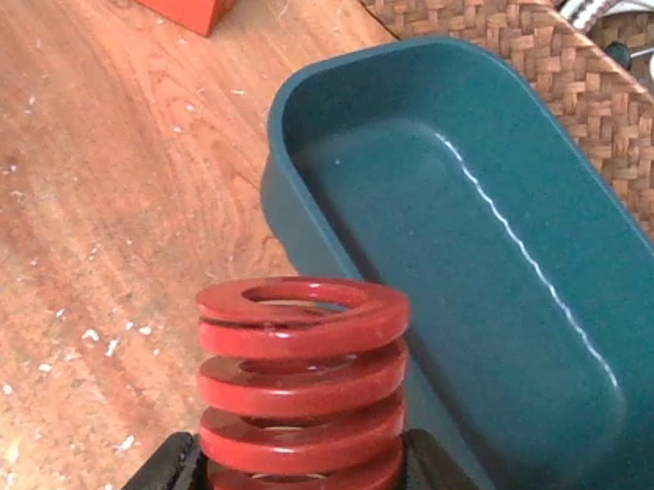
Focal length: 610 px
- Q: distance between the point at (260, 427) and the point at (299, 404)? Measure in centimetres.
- Around 0.8 cm, point to point.
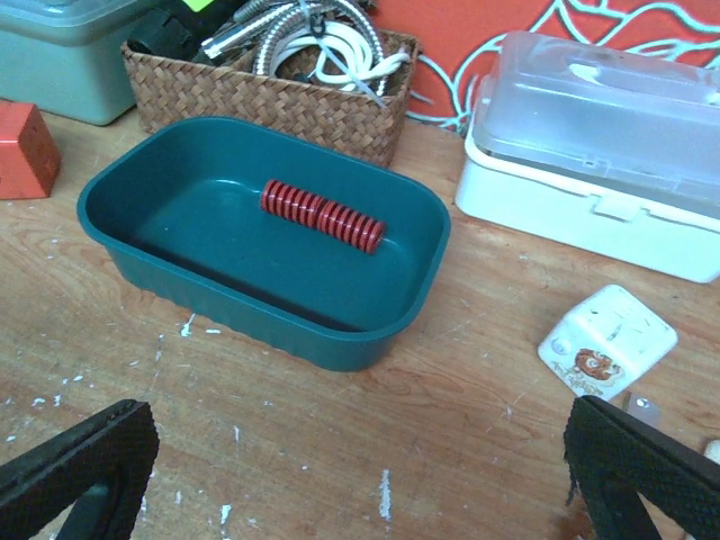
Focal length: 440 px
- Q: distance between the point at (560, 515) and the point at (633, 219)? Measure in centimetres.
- Around 24.9 cm, point to point.
